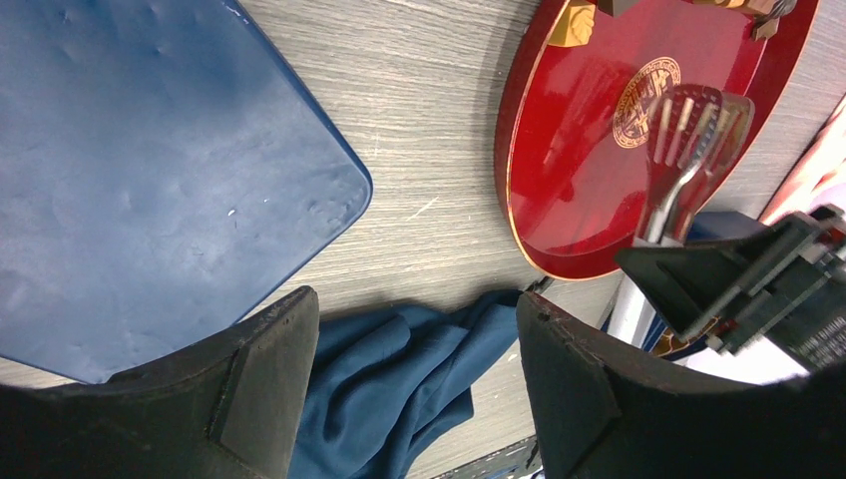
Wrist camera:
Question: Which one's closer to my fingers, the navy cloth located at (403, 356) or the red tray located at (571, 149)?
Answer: the navy cloth

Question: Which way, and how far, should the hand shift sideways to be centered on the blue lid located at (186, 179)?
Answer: 4.1 inches left

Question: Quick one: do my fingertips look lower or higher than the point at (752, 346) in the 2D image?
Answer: higher

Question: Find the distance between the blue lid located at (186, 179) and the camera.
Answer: 7.6 inches

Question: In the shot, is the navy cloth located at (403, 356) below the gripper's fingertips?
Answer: yes

